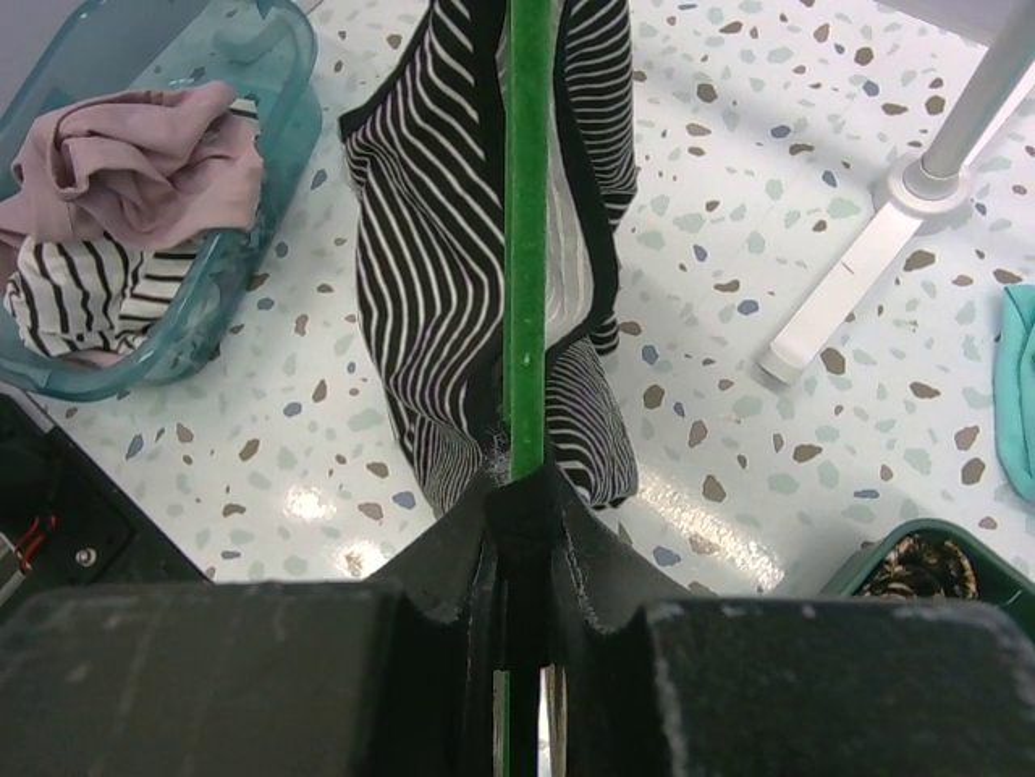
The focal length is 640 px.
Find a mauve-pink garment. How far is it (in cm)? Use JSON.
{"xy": [152, 169], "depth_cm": 46.5}
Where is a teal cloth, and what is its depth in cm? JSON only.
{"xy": [1008, 389], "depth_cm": 42.5}
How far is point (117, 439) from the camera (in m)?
0.520
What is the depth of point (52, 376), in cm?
44.8
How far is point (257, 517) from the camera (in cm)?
48.3
